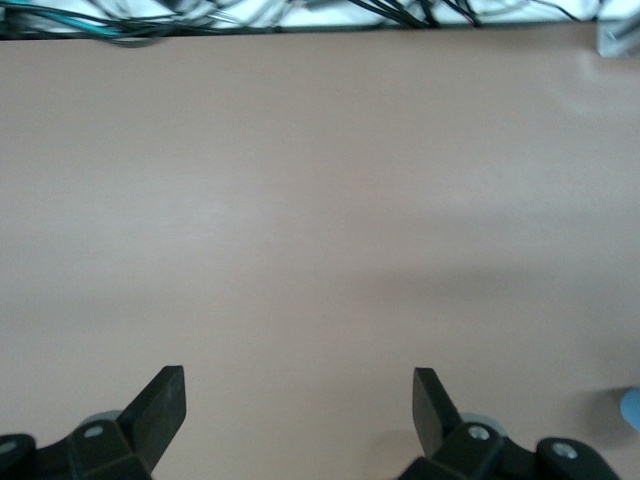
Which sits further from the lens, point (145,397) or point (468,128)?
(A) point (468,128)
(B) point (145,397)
A
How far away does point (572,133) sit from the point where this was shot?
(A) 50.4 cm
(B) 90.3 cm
A
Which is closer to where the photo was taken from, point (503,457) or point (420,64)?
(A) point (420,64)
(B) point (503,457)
B
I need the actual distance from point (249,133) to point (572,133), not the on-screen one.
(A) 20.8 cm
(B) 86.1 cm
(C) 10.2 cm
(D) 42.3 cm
D
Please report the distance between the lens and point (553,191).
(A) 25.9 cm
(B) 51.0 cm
B
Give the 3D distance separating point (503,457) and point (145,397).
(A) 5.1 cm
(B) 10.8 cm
B
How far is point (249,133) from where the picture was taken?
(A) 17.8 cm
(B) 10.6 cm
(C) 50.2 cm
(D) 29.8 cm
C
